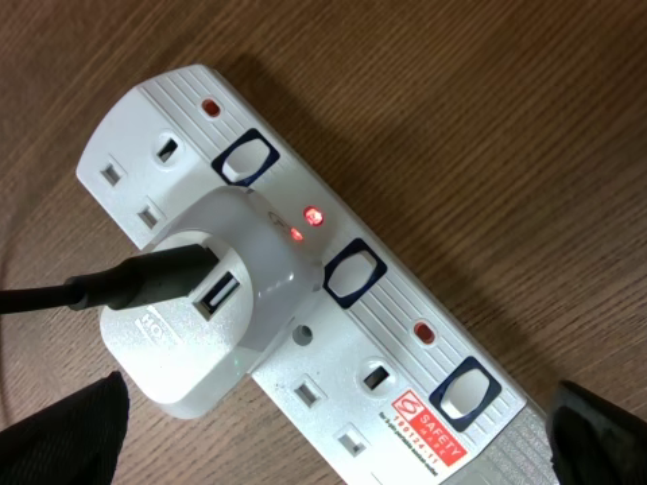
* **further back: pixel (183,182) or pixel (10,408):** Pixel (10,408)
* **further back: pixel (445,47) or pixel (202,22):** Pixel (202,22)
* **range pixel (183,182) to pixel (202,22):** 7.0cm
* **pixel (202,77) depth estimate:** 16.1cm
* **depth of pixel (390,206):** 16.3cm
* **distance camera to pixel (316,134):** 16.8cm
